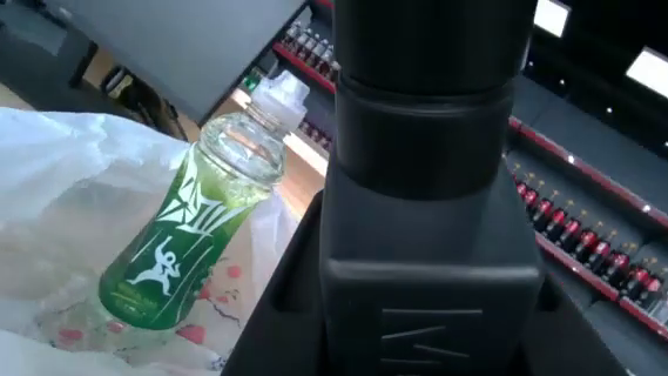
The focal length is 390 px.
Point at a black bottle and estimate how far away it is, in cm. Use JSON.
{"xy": [554, 228], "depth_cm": 181.0}
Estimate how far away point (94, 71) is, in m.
0.703
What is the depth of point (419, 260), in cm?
6.3
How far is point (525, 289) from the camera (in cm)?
6.3
